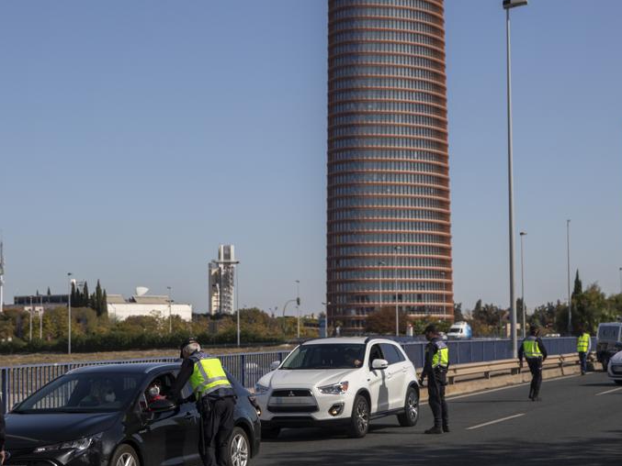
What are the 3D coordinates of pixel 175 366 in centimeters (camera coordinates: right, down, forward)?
(-157, 155, 1302)

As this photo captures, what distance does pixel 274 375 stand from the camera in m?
18.7

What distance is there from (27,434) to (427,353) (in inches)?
369

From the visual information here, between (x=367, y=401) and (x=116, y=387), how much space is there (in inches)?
280

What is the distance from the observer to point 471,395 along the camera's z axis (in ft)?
95.2

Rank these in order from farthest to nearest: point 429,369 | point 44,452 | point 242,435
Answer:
point 429,369
point 242,435
point 44,452

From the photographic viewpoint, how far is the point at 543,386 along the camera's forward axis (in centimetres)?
3250

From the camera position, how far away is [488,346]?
38.2m

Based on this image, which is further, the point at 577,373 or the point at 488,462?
the point at 577,373

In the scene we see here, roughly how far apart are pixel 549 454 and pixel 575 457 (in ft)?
1.57

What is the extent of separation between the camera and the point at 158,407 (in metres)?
11.9

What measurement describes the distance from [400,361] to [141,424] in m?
8.94

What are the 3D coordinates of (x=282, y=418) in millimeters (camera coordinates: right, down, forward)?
(-456, 2989, 17962)

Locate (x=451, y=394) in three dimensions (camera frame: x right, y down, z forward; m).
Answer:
(3.69, 4.26, 29.25)

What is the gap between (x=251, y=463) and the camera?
14967 mm

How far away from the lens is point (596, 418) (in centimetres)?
2050

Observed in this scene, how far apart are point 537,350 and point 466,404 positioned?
6.73 ft

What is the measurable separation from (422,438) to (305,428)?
3868 mm

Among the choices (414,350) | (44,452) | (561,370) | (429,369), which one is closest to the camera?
(44,452)

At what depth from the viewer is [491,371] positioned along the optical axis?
3316 centimetres

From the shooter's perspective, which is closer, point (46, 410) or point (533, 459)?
point (46, 410)

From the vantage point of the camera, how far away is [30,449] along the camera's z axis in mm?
10783
